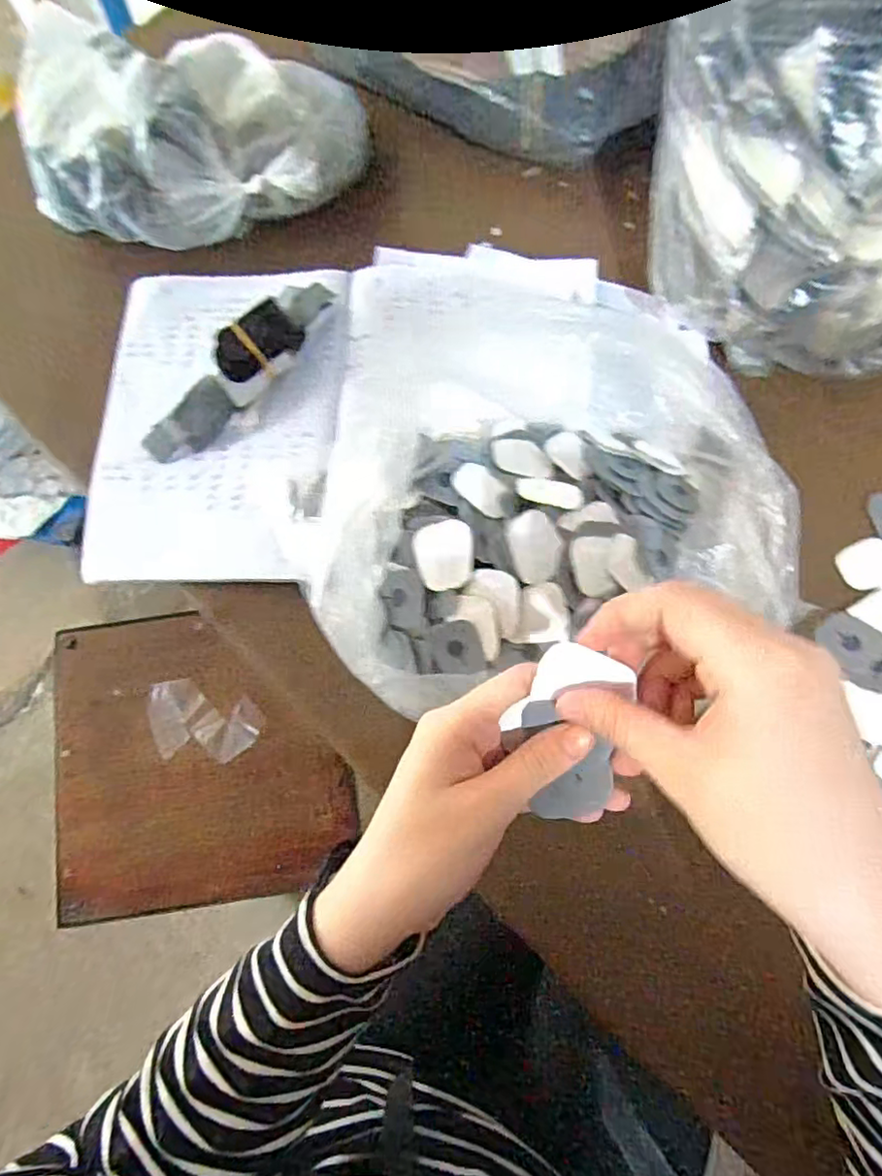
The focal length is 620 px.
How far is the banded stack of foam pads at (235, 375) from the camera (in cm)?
42.9
